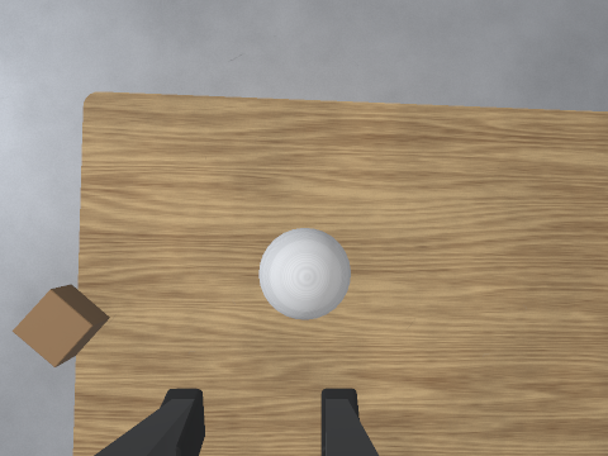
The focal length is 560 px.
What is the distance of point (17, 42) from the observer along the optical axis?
0.316 meters

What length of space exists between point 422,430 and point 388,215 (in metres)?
0.124

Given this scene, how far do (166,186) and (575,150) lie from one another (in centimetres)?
23.7

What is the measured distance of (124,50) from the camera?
31.7cm

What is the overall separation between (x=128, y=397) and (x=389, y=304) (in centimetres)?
15.4

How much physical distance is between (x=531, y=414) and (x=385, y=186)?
0.514 feet

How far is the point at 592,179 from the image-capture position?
0.323 metres

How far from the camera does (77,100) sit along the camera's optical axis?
0.316m

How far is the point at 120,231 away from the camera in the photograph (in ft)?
1.035

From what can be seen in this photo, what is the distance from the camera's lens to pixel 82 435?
12.35 inches

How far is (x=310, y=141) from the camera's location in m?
0.319

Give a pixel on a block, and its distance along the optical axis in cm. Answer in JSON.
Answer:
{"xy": [61, 324], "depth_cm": 28.6}

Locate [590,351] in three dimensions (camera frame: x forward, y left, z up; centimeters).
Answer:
(32.2, -16.8, -7.2)

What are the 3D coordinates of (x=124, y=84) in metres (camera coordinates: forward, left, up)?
(0.317, 0.100, 0.080)

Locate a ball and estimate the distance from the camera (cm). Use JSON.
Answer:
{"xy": [304, 274], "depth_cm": 27.0}

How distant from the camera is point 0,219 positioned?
1.032 feet
